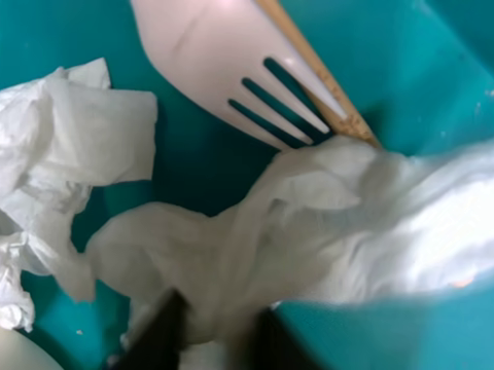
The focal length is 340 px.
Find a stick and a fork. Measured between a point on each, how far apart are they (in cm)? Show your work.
Stick: pixel (360, 127), depth ≈ 7.9 cm
Fork: pixel (201, 51), depth ≈ 7.1 cm
Difference across the image ≈ 4.0 cm
Depth difference = 7.9 − 7.1 = 0.8 cm
Straight-line distance = √(difference across the image² + depth difference²) = √(4.0² + 0.8²) = 4.1 cm
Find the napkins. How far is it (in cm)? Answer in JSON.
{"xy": [1, 176], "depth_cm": 7.8}
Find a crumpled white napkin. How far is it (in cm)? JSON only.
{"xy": [320, 242], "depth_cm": 7.7}
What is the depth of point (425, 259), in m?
0.077
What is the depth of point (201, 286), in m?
0.081
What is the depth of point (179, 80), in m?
0.074
